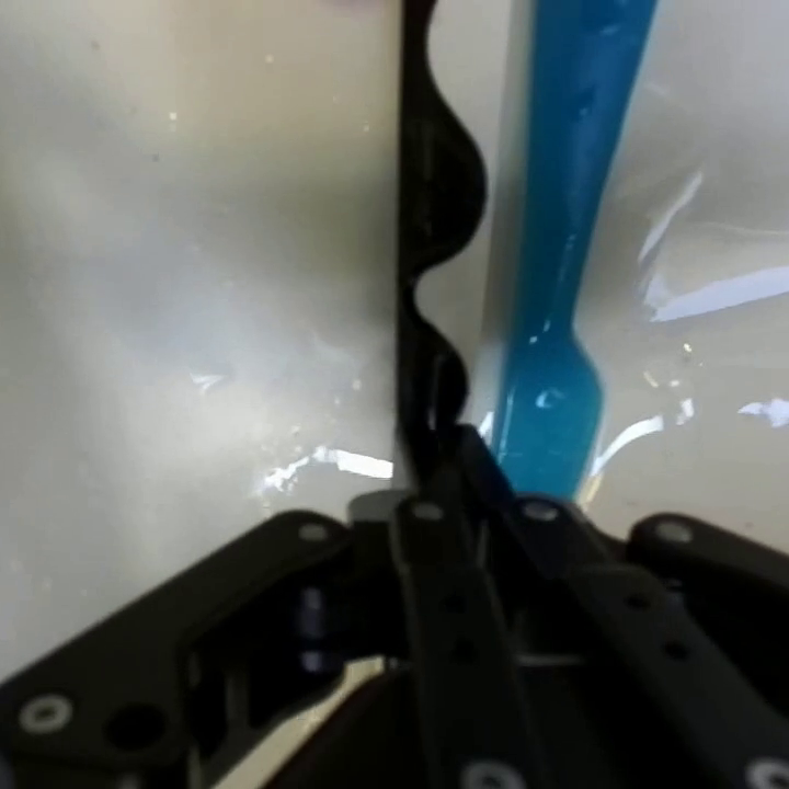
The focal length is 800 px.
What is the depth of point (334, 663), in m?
0.12
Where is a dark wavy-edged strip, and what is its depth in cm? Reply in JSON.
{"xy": [438, 155], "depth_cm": 16.0}
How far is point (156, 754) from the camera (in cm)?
8.6
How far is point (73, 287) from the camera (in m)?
0.17
